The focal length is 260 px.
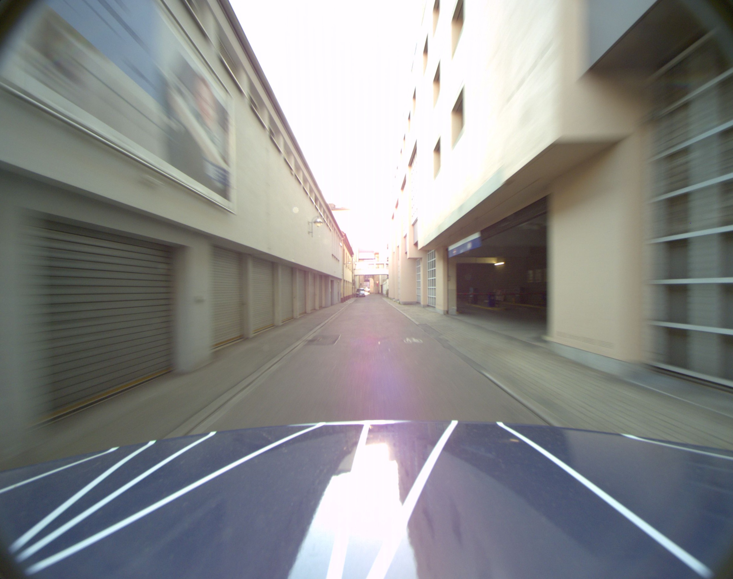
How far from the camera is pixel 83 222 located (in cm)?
300

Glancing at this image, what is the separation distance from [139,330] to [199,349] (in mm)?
1067

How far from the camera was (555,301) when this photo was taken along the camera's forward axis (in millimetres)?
5254

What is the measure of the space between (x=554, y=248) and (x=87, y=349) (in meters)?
7.87

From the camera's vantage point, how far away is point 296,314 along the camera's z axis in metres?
13.2

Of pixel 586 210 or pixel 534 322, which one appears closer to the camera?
pixel 586 210

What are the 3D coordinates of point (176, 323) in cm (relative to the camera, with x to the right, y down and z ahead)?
(-344, 56, 462)

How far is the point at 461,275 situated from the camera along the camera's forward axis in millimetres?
28206

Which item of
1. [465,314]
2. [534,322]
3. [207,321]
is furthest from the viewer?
[465,314]

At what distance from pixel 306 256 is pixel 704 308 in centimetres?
1211

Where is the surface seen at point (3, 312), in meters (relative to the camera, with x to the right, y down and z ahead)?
(-3.30, 0.18, 2.33)

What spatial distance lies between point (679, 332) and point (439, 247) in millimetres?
9989

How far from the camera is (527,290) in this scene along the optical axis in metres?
18.9

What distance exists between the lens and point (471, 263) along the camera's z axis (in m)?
23.4

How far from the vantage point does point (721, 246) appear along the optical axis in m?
3.03

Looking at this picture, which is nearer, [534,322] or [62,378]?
[62,378]

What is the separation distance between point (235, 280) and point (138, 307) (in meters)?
3.65

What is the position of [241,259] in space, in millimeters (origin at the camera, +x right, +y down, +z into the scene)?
(-3805, -1000, 7761)

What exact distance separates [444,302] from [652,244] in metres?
9.76

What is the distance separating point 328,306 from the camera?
21331mm

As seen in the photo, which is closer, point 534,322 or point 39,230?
point 39,230

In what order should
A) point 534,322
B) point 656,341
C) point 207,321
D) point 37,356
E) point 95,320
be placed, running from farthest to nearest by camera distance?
point 534,322 → point 207,321 → point 656,341 → point 95,320 → point 37,356

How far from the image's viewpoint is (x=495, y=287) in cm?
2392
